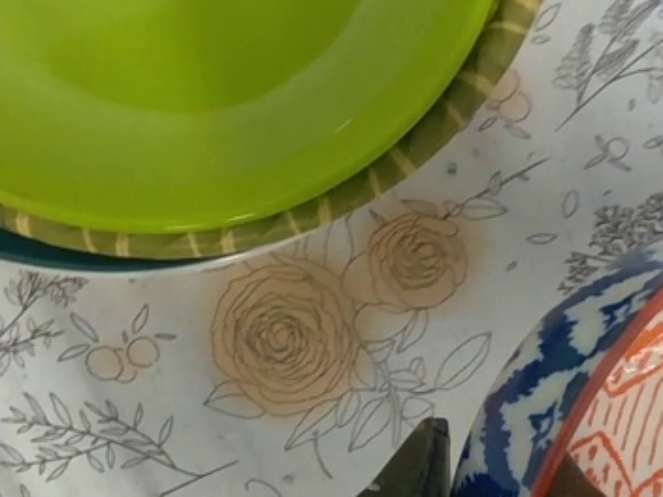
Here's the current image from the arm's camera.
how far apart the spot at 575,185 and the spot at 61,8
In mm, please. About 129 mm apart.
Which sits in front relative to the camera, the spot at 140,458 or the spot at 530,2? That would be the spot at 530,2.
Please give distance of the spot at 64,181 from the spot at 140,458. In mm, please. About 83 mm.
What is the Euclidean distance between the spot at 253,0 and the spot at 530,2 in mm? It comes to 61 mm.
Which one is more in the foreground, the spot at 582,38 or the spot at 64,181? The spot at 64,181, I think.
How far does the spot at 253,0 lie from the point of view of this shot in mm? Estimated at 191 mm.
